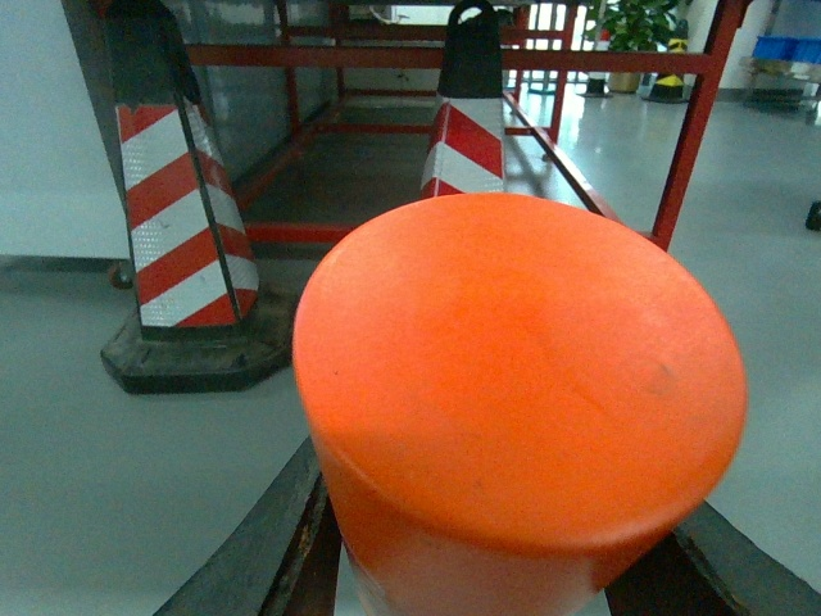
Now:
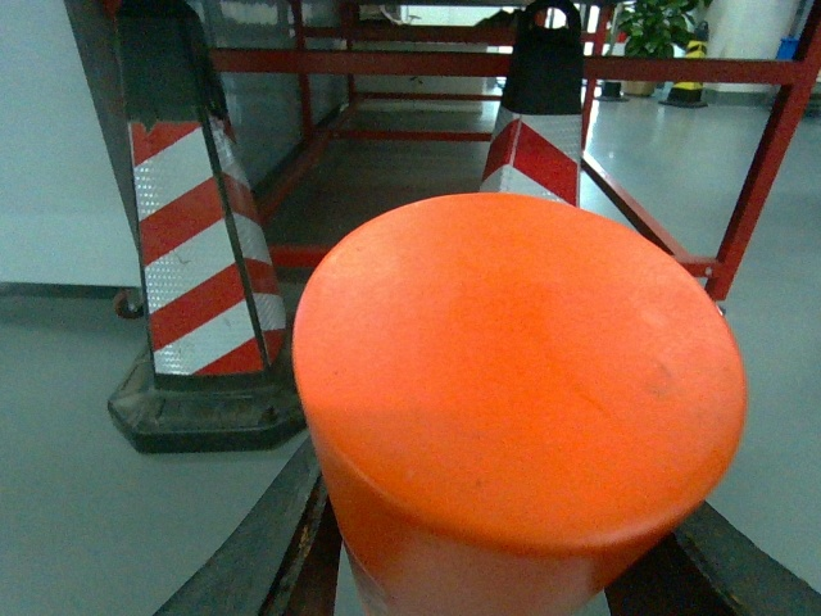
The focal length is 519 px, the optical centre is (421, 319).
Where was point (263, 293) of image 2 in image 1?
[235, 256]
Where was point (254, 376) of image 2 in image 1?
[228, 328]
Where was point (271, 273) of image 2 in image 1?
[244, 240]
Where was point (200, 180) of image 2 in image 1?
[177, 155]
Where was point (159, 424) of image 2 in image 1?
[145, 368]
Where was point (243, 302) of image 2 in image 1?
[216, 262]
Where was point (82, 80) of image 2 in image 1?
[78, 71]
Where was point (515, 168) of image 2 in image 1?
[447, 145]
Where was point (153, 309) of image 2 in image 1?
[139, 268]
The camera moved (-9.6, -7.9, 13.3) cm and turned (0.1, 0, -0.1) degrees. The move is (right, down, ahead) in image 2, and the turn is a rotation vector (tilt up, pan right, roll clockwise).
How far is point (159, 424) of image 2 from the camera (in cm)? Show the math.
In image 1: (145, 368)
Lens distortion: small
Corrected for the turn = (145, 368) rotated by (-0.1, 0, 0.1) degrees = (145, 368)
Disparity in y = 368 - 424 = -56 px
Pixels from centre = 368 - 319 = 49 px
Depth = (focal length * move down - pixels from centre * move ahead) / disparity = (519 * (-7.9) - 49 * 13.3) / (-56) = (-4100.1 - 651.7) / (-56) = -4751.8 / (-56) = 84.9 cm
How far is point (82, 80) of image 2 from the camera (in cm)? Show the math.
In image 1: (78, 71)
Lens distortion: small
Corrected for the turn = (78, 71) rotated by (-0.1, 0, 0.1) degrees = (79, 72)
Disparity in y = 72 - 80 = -8 px, too small to triangulate
Depth by eye: about 91.4 cm
